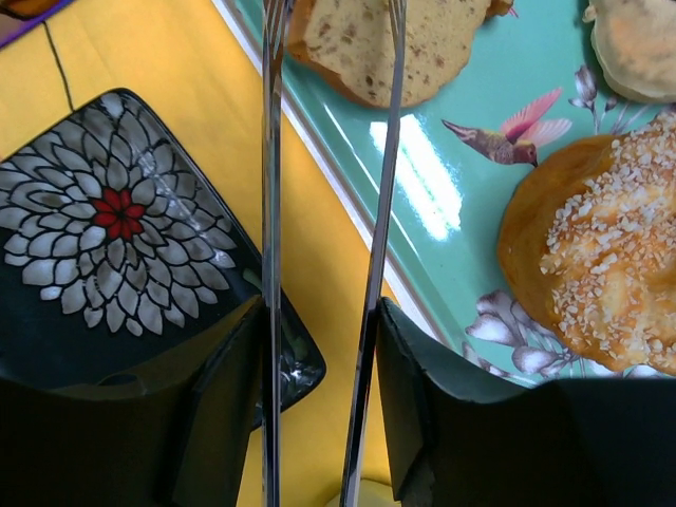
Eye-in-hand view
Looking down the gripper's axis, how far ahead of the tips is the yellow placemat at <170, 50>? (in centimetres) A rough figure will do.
It's 14 centimetres.

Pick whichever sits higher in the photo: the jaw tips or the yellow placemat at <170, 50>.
In the photo, the yellow placemat at <170, 50> appears higher than the jaw tips.

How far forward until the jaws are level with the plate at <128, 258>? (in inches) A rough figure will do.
Estimated 3 inches.

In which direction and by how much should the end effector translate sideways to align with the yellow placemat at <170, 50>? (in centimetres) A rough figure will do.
Roughly 8 centimetres to the left for the yellow placemat at <170, 50>.

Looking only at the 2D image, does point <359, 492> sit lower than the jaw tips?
Yes.

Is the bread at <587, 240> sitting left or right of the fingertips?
Right, judging by the image.

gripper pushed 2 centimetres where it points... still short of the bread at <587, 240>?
Yes

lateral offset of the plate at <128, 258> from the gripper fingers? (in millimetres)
That's 114 millimetres to the left.

